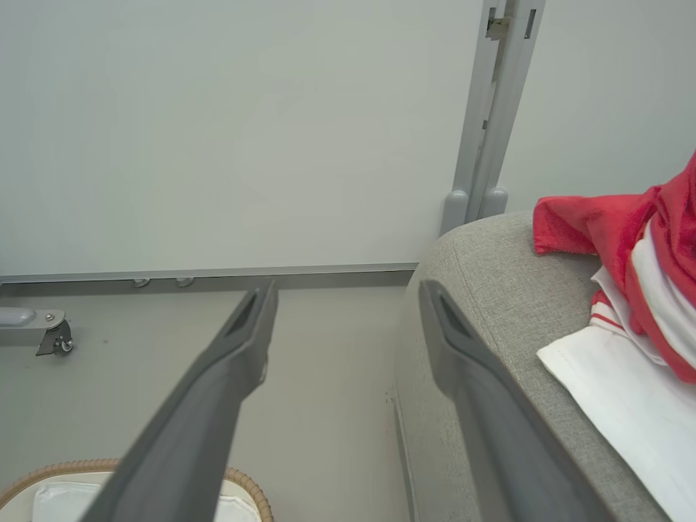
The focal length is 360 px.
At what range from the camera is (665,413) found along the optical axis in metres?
0.18

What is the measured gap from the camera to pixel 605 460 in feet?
0.59

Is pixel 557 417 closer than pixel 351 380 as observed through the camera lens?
Yes

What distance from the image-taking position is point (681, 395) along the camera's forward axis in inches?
7.44

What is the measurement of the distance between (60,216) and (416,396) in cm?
68.5

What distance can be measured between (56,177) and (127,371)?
1.168 ft

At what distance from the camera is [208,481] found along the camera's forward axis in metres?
0.06

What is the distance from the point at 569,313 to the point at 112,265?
2.527 feet

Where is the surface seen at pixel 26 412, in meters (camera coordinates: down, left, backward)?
(0.251, 0.531, -0.551)

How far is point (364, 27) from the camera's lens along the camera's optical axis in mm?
469

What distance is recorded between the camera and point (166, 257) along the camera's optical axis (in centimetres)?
68.6

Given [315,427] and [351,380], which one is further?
[351,380]

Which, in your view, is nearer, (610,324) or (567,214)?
(610,324)

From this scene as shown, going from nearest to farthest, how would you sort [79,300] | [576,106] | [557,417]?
[557,417] → [576,106] → [79,300]

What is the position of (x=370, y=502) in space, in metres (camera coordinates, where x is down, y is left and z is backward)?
(0.312, -0.029, -0.457)

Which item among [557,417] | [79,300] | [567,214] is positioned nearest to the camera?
[557,417]

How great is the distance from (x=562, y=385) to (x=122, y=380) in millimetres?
658

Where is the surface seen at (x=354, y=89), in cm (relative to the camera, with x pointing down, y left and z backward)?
(-24.9, -1.0, -51.6)

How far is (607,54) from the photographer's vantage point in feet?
1.64

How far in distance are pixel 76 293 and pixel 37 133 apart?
0.39m

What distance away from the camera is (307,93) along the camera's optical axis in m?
0.52

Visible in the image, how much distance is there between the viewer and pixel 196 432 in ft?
0.21

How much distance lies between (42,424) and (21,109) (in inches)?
19.43
